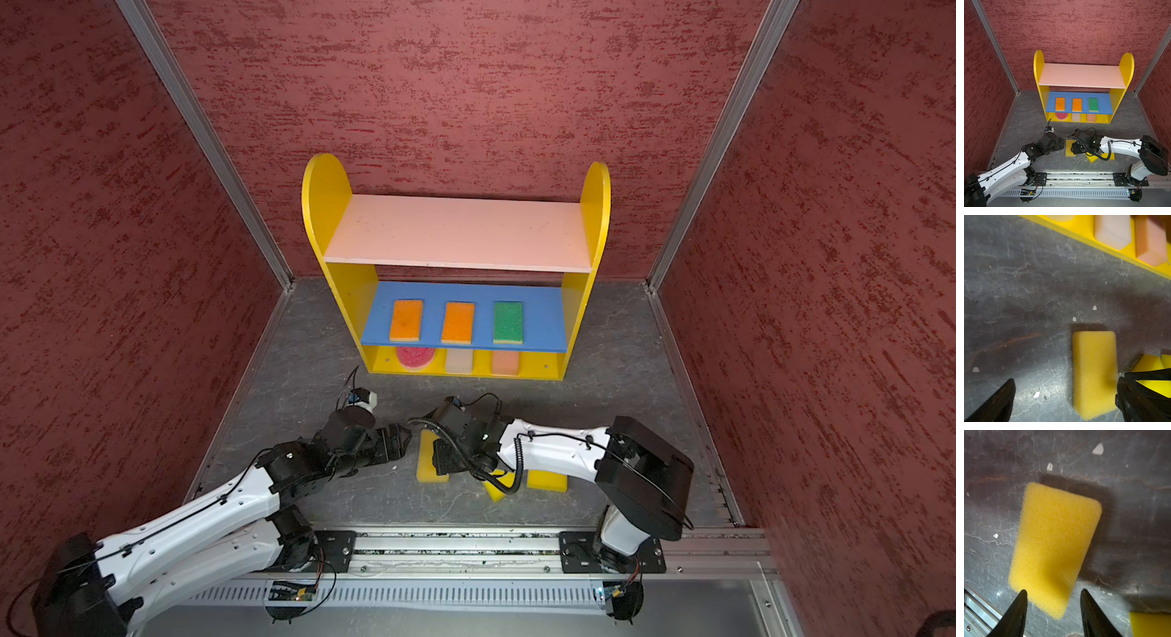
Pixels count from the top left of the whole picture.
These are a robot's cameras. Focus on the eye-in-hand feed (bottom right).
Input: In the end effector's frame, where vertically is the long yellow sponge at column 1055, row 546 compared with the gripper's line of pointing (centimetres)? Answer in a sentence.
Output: The gripper's vertical error to the long yellow sponge at column 1055, row 546, expressed in its own frame, is 2.7 centimetres up.
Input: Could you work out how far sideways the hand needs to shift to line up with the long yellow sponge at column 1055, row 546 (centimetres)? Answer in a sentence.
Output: Compared with the fingertips, the long yellow sponge at column 1055, row 546 sits off to the side by 0.4 centimetres right.
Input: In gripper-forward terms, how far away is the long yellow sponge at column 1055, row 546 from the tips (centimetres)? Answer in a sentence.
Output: The remaining forward travel before the fingers are even with the long yellow sponge at column 1055, row 546 is 2.7 centimetres.
